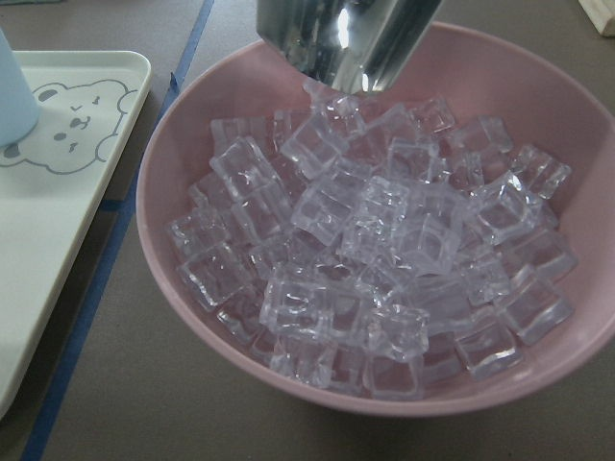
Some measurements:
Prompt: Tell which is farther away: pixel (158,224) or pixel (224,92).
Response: pixel (224,92)

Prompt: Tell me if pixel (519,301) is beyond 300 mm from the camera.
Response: no

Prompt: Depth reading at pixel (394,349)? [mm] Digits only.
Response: 177

